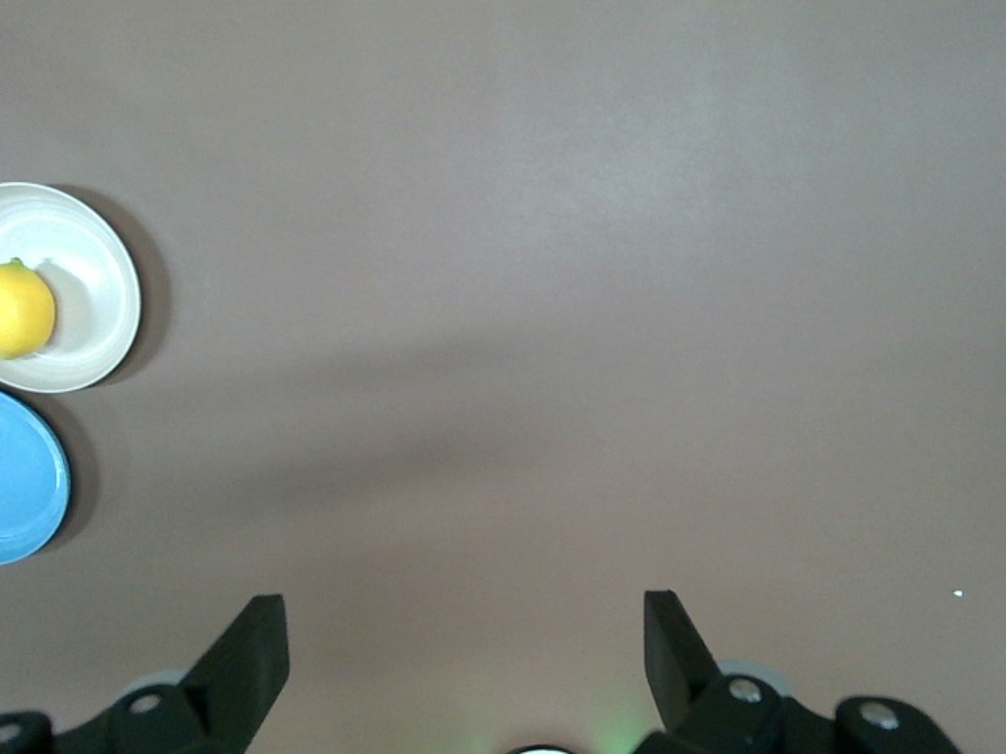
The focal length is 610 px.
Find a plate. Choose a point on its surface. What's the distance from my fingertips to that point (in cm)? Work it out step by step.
Where the fingertips would meet: at (466, 600), depth ≈ 16.4 cm
Plate: at (60, 239), depth ≈ 58.2 cm
Ahead = object depth - fingertip depth = 58.2 - 16.4 = 41.8 cm
Right of the fingertips ≈ -42.0 cm
Down from the fingertips ≈ -19.5 cm
Total distance = sqrt(ahead^2 + right^2 + down^2) = sqrt(41.8^2 + (-42.0)^2 + (-19.5)^2) = 62.4 cm
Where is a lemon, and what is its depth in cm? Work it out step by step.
Pixel: (25, 297)
Opposite edges: (27, 267), (27, 354)
Apparent size = 354 - 267 = 87 px
Physical size ≈ 8.2 cm
Depth = focal length * physical size / apparent size = 610 * 8.2 / 87 = 57.5 cm
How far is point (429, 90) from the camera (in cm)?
55.3
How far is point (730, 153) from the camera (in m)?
0.560
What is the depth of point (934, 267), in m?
0.577
